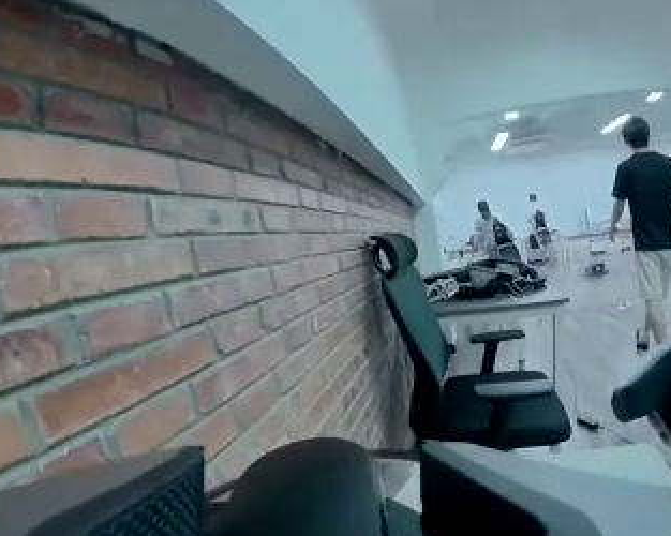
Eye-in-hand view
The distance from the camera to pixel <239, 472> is 40.1 centimetres.
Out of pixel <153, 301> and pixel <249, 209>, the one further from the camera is pixel <249, 209>.
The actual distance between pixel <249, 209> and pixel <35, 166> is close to 34.7 centimetres.
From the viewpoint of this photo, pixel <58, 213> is 24.5 centimetres away.
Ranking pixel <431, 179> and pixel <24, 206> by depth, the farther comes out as pixel <431, 179>.
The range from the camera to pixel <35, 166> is 22.5 centimetres.
